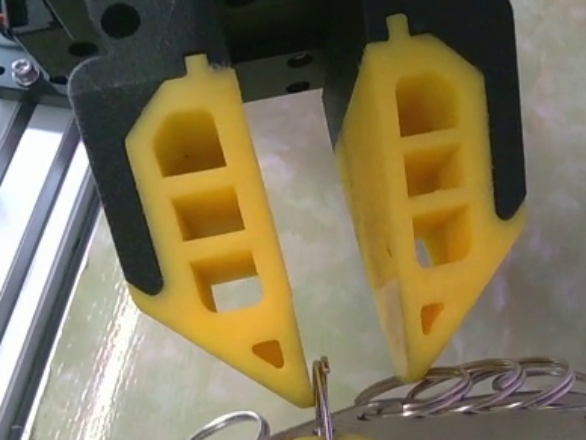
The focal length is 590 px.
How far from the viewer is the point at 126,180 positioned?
0.097 metres

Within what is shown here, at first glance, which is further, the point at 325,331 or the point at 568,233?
the point at 568,233

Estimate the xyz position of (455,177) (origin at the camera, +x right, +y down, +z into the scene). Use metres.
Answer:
(0.030, -0.008, 0.106)

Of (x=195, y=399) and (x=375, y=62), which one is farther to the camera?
(x=195, y=399)

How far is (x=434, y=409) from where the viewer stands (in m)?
0.112

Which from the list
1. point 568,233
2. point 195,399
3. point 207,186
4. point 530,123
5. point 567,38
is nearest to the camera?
point 207,186

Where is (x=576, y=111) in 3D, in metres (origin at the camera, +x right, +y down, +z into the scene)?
(0.154, -0.059, 0.313)

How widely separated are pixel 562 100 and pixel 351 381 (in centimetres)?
19.5

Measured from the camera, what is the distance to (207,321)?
0.332 feet

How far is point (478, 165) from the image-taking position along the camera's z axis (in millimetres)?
102

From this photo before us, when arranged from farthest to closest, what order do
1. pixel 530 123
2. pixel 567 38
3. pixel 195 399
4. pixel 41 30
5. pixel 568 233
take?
pixel 567 38 → pixel 530 123 → pixel 568 233 → pixel 195 399 → pixel 41 30

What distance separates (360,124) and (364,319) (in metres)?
0.159

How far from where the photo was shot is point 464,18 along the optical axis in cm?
9.9

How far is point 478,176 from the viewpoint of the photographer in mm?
103

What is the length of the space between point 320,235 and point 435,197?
0.178 metres

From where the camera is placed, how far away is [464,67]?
100mm

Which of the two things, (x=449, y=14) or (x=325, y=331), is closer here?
(x=449, y=14)

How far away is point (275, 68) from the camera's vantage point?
0.464 feet

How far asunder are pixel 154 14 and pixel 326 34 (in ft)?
0.153

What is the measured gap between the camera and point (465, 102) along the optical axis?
3.97 inches

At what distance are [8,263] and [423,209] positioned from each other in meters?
0.232

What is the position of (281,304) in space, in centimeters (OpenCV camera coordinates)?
(-0.2, 1.5, 10.2)
